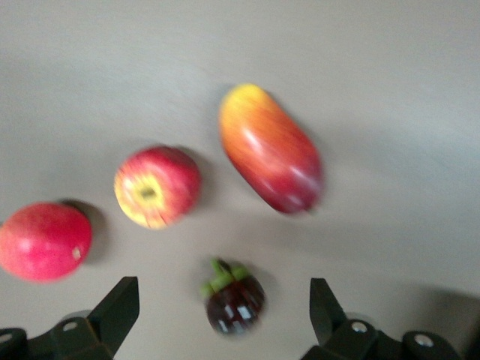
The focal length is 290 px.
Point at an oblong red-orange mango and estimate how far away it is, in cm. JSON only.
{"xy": [270, 159], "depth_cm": 22.7}
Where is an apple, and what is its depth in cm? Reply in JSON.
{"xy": [156, 186], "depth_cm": 23.2}
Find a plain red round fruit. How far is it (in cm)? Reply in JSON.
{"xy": [43, 240], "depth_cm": 25.7}
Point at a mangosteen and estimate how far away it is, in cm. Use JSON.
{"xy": [235, 298], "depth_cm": 26.9}
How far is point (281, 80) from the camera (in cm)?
26.7
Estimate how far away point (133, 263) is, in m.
0.323
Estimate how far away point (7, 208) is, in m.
0.321
